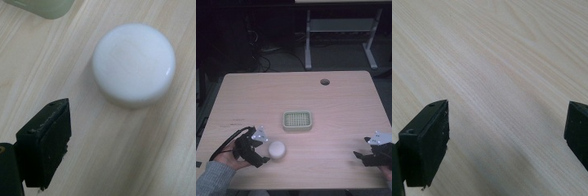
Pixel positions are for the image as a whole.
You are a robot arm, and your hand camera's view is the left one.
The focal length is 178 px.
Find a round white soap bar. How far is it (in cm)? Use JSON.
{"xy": [134, 64], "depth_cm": 13.1}
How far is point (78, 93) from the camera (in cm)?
16.7
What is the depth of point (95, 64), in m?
0.136
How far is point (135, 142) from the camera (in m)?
0.156
